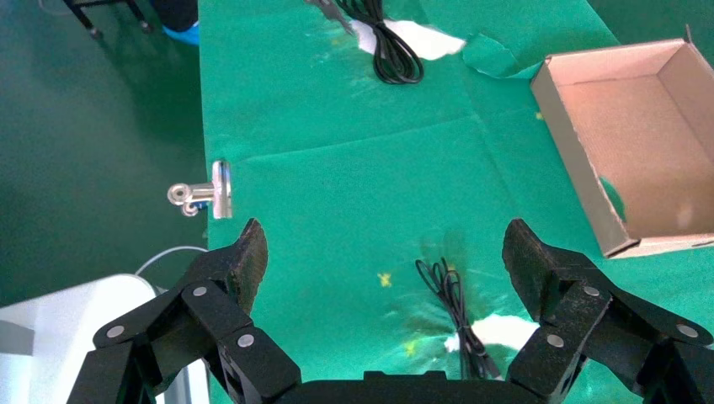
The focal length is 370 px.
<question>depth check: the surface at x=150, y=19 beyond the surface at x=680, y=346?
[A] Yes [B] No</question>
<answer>[A] Yes</answer>
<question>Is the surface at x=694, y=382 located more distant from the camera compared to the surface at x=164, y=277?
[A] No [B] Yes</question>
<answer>[A] No</answer>
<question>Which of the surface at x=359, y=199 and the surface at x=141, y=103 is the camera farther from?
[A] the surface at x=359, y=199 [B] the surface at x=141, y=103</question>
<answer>[B] the surface at x=141, y=103</answer>
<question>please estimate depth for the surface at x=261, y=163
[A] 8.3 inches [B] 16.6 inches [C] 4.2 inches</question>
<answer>[B] 16.6 inches</answer>
